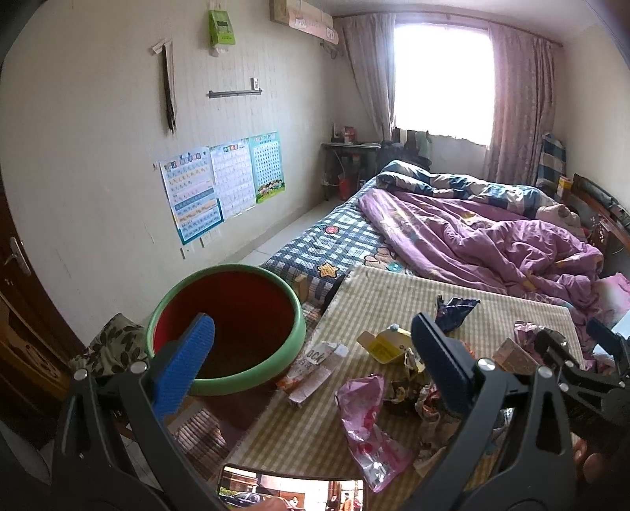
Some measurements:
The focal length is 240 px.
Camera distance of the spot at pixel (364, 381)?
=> 248 mm.
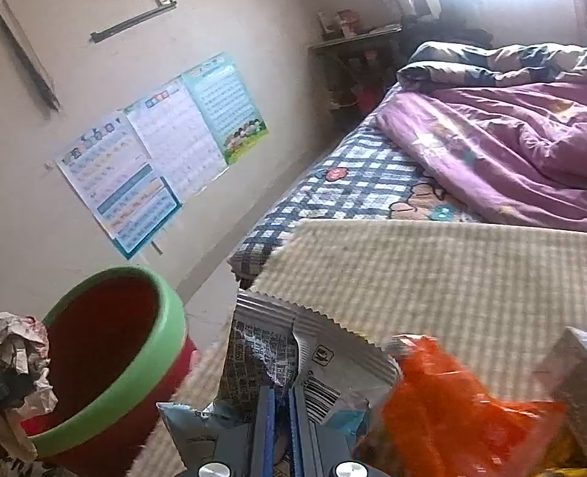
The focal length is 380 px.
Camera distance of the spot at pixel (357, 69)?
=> 2703 mm.
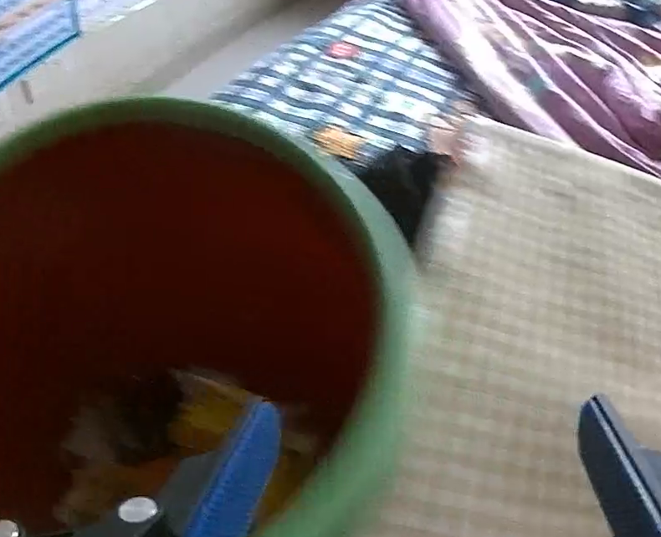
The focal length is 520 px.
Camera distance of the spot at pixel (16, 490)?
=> 252 mm.
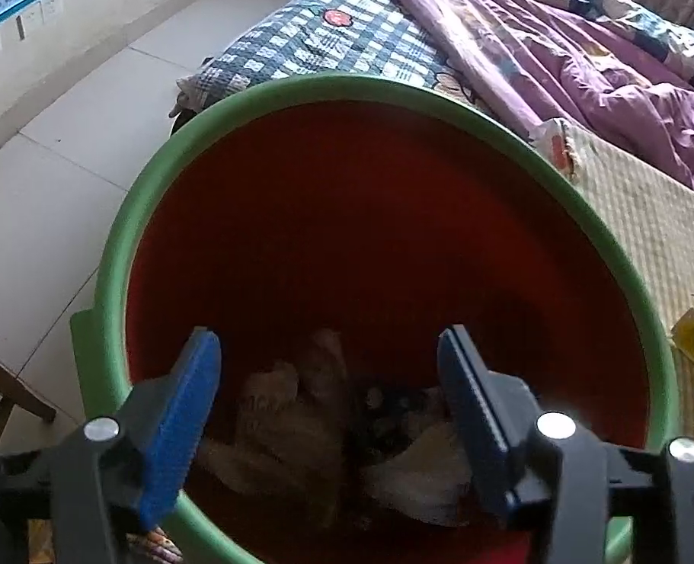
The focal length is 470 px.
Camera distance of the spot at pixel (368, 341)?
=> 331 mm.
